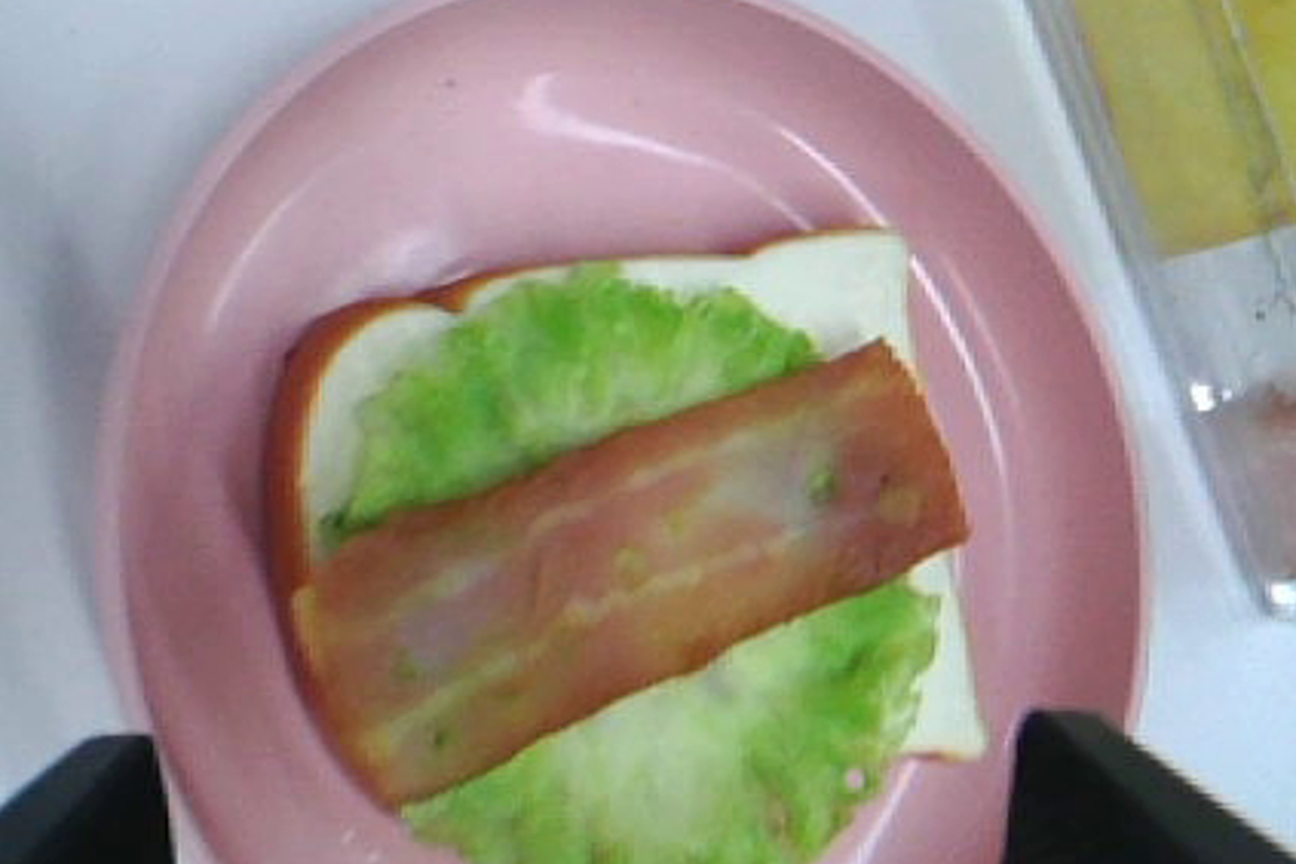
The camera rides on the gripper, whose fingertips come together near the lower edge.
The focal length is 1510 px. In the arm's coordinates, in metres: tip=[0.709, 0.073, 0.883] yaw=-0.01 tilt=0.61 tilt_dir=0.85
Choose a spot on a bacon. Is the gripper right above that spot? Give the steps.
Bacon: pixel (485, 620)
Where the gripper would land: (209, 694)
Gap right in the image ≈ 0.040 m
Gap up in the image ≈ 0.012 m
Image right, in the arm's axes = (cos(yaw), sin(yaw)) = (cos(-0.01), sin(-0.01)) = (1.000, -0.010)
Image up, in the arm's axes = (-sin(yaw), cos(yaw)) = (0.010, 1.000)
Move = gap right * image right + gap up * image up = 0.040 * (1.000, -0.010) + 0.012 * (0.010, 1.000) = (0.040, 0.012) m
Goal = tip + move = (0.709, 0.073) + (0.040, 0.012) = (0.749, 0.085) m
Length of the move = sqrt(0.040^2 + 0.012^2) = 0.042 m
Lined up (within 0.02 m)? 0.042 >= 0.02, so no
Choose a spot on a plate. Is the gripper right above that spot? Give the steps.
Plate: pixel (568, 108)
Where the gripper would land: (209, 694)
Gap right in the image ≈ 0.066 m
Gap up in the image ≈ 0.109 m
Image right, in the arm's axes = (cos(yaw), sin(yaw)) = (cos(-0.01), sin(-0.01)) = (1.000, -0.010)
Image up, in the arm's axes = (-sin(yaw), cos(yaw)) = (0.010, 1.000)
Move = gap right * image right + gap up * image up = 0.066 * (1.000, -0.010) + 0.109 * (0.010, 1.000) = (0.067, 0.108) m
Goal = tip + move = (0.709, 0.073) + (0.067, 0.108) = (0.776, 0.181) m
Length of the move = sqrt(0.067^2 + 0.108^2) = 0.127 m
Lined up (within 0.02 m)? 0.127 >= 0.02, so no
